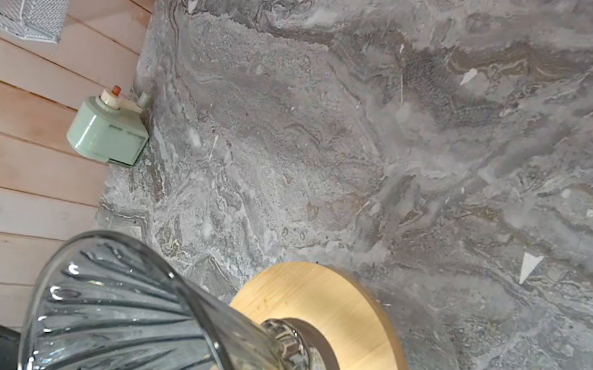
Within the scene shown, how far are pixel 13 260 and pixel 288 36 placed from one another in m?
0.54

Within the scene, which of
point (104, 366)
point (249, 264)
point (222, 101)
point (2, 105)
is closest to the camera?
point (104, 366)

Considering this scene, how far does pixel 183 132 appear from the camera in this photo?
52.0 centimetres

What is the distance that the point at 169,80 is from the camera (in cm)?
56.2

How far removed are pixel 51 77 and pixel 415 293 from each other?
59.1 cm

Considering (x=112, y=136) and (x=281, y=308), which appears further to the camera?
(x=112, y=136)

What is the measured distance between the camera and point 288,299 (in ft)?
0.75

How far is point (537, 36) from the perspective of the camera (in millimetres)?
303

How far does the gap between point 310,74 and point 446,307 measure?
234 mm

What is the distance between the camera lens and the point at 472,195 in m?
0.30

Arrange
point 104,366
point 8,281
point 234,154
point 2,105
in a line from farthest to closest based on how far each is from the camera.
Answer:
point 8,281 > point 2,105 > point 234,154 > point 104,366

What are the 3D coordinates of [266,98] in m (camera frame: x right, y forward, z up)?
(-0.035, 0.444, 0.084)

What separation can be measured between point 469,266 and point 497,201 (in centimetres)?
4.5

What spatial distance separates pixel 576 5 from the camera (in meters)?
0.29

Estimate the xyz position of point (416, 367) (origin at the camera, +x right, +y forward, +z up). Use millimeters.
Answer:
(84, 297, -123)

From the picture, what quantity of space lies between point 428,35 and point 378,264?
174 millimetres

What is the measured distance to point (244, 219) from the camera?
42.6cm

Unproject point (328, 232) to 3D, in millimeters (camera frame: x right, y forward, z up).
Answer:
(25, 364, -40)

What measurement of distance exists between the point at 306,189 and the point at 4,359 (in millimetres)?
276

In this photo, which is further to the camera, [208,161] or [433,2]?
[208,161]

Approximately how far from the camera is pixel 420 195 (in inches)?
12.75

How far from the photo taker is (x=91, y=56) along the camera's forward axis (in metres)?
0.65

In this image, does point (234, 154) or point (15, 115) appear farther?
point (15, 115)
